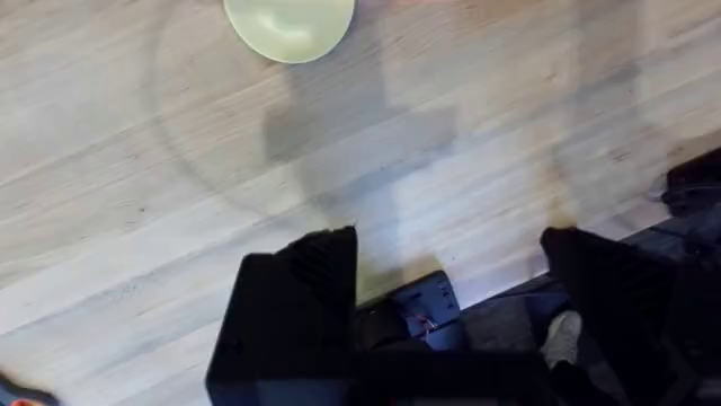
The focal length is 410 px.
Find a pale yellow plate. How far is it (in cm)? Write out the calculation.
Position in the image: (291, 29)
Opposite edges: (238, 31), (345, 31)
Size in pixels = 345 - 238 = 107 px
Actual size ≈ 9.7 cm
Depth = focal length × actual size / size in pixels = 410 × 9.7 / 107 = 37.2 cm
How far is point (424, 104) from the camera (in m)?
0.424
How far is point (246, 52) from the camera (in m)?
0.381
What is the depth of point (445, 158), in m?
0.450
